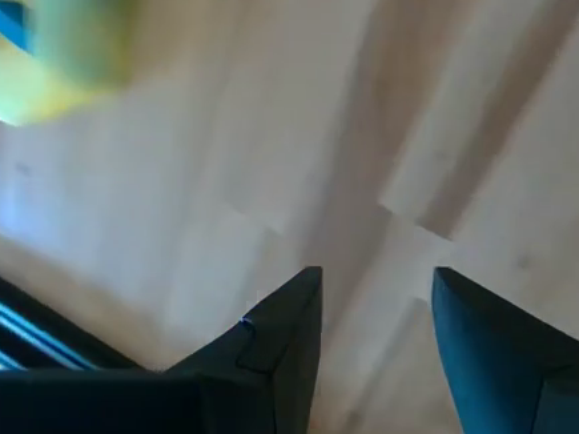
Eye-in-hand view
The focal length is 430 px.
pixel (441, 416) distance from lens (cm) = 25.6
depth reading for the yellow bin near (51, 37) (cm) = 23.6
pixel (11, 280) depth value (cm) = 39.0
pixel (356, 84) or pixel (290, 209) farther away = pixel (290, 209)
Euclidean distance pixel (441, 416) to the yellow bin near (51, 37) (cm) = 30.4
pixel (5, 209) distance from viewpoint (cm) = 36.1
